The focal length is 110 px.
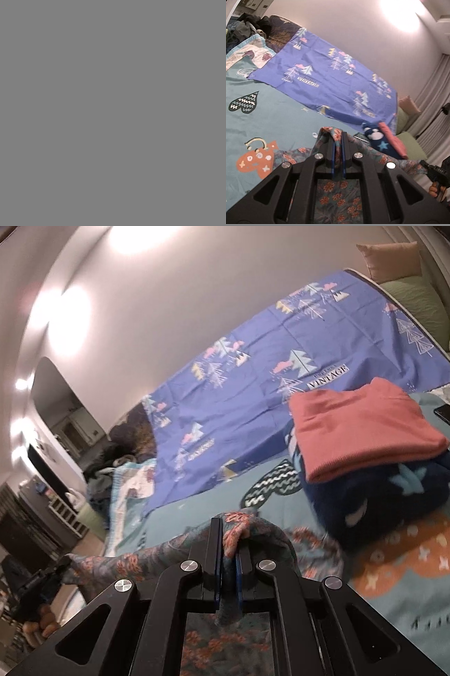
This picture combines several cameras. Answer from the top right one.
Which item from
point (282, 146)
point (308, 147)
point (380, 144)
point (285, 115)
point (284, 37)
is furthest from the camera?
point (284, 37)

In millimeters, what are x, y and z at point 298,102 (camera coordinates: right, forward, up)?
(-194, 485, 45)

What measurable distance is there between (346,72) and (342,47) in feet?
1.153

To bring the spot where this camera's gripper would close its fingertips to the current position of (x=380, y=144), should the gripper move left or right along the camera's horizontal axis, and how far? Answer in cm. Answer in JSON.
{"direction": "right", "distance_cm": 21.6}

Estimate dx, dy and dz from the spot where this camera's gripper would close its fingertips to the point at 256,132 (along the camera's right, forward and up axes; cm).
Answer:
(-26.2, 13.0, -3.5)

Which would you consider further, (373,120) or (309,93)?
(373,120)

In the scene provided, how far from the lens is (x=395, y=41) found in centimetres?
102.5

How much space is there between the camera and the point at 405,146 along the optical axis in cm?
107.7

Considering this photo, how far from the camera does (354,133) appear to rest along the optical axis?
542mm

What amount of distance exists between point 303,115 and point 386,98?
1089 mm

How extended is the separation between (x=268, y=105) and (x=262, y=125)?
0.112 meters

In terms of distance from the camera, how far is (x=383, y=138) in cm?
51.2

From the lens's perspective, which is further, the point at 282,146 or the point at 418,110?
the point at 418,110

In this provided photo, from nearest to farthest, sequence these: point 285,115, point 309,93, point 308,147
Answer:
point 308,147 < point 285,115 < point 309,93

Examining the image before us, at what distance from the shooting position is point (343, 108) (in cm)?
77.0

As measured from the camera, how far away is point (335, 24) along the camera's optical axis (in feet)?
2.975

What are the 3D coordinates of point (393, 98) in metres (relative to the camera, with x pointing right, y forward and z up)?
(0.729, 1.261, 0.180)

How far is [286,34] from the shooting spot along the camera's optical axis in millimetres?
747

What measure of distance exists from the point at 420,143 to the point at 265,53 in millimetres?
2047

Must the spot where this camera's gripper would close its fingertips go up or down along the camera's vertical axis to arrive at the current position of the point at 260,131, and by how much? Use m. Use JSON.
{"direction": "down", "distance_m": 0.034}

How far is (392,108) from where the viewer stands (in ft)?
3.934

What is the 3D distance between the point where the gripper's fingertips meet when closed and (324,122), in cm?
33.3

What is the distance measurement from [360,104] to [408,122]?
1.100 meters

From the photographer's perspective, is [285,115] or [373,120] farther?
[373,120]

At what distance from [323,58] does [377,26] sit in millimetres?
837

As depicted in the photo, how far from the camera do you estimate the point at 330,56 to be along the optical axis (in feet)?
3.177

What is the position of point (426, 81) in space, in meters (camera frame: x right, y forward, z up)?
(1.570, 1.329, 0.524)
